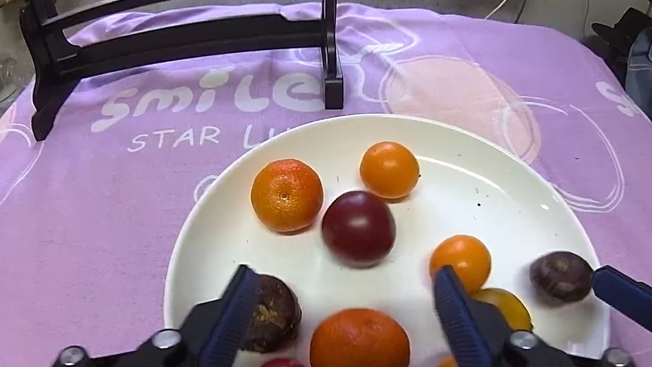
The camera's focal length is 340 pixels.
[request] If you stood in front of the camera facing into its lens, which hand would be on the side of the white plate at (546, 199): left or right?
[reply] left
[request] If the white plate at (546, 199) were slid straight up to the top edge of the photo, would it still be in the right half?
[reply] yes
